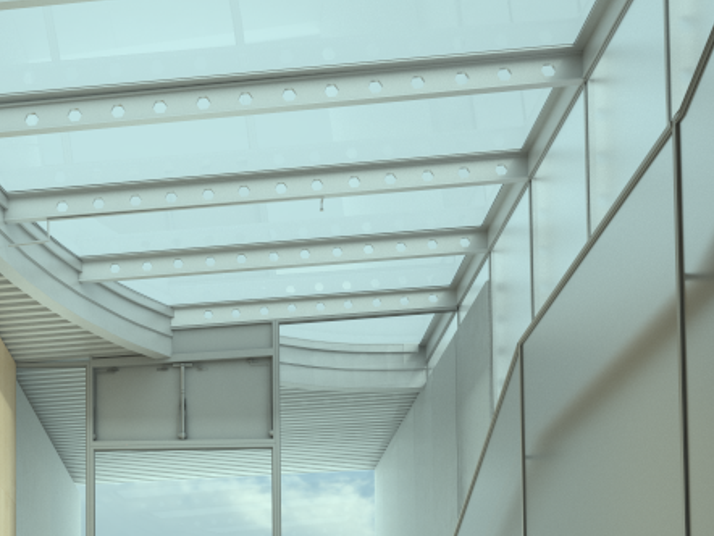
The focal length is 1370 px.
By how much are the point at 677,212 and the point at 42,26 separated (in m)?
6.88

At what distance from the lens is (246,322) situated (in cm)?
1518

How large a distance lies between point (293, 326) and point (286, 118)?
4457 millimetres

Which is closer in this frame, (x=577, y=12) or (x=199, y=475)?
(x=577, y=12)

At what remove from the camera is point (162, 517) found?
14.4m

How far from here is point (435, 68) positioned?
417 inches

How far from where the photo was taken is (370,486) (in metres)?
14.7

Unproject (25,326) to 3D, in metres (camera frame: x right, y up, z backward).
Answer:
(-3.22, -0.51, -13.62)

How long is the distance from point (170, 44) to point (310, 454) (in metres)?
6.02

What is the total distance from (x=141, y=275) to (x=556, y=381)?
965 cm

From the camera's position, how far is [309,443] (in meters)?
14.8

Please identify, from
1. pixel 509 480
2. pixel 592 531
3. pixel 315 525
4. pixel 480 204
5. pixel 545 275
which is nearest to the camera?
pixel 592 531

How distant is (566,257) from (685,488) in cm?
795

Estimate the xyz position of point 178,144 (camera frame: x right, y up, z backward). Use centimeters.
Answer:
(-139, 92, -1129)

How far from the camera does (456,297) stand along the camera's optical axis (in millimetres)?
15492

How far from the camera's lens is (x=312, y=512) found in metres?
14.6

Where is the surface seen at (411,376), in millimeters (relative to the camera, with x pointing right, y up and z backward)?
(588, -1138, -15165)

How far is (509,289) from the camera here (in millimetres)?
12844

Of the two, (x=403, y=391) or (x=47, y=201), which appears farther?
(x=403, y=391)

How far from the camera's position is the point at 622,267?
3.58m

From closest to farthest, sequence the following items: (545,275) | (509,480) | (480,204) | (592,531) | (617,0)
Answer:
(592,531) → (509,480) → (617,0) → (545,275) → (480,204)

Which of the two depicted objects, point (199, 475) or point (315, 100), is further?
point (199, 475)

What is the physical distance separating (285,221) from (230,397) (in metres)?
2.58
